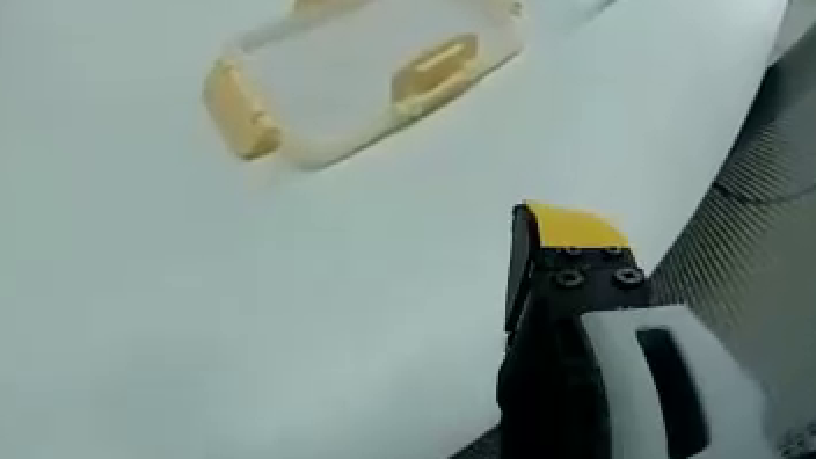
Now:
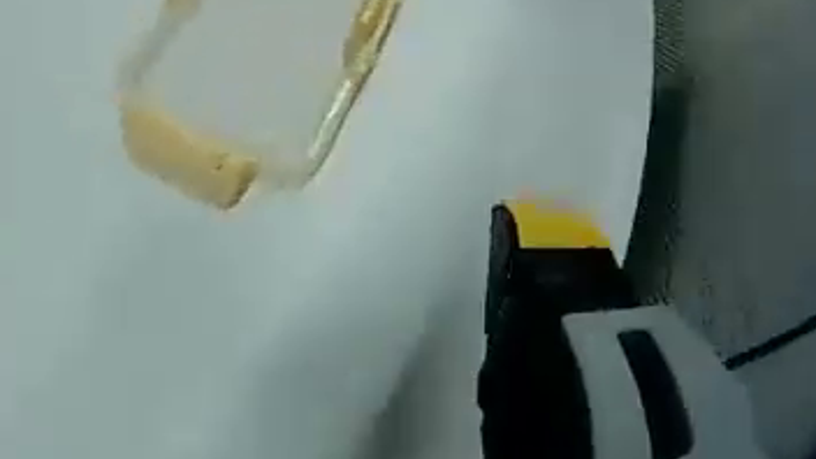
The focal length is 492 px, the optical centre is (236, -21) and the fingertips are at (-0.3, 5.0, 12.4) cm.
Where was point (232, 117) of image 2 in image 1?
[288, 98]
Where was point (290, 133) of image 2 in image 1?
[324, 129]
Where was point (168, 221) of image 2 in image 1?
[198, 153]
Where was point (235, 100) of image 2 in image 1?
[300, 90]
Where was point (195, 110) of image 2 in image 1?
[267, 82]
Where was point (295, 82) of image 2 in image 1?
[352, 98]
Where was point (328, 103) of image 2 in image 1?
[366, 121]
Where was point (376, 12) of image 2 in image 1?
[435, 70]
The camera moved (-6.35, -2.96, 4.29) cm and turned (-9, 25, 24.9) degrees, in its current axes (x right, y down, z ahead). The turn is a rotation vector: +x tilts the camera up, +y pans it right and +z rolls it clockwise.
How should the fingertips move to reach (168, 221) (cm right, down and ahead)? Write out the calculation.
Match in image 1: (198, 153)
Lens distortion: too large to triangulate
Estimated depth ≈ 19.1 cm
Right of the camera ≈ -2.9 cm
Down from the camera ≈ 10.4 cm
Offset = (right, down, depth) - fingertips = (-2.9, 10.4, 19.1) - (-0.3, 5.0, 12.4) = (-2.6, 5.4, 6.7) cm
Would closing now pinch that exact spot? no
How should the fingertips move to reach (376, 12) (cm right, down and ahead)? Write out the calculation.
Match in image 1: (435, 70)
Lens distortion: too large to triangulate
Estimated depth ≈ 20.9 cm
Right of the camera ≈ 6.1 cm
Down from the camera ≈ 1.5 cm
Offset = (right, down, depth) - fingertips = (6.1, 1.5, 20.9) - (-0.3, 5.0, 12.4) = (6.4, -3.5, 8.5) cm
Would closing now pinch that exact spot? no
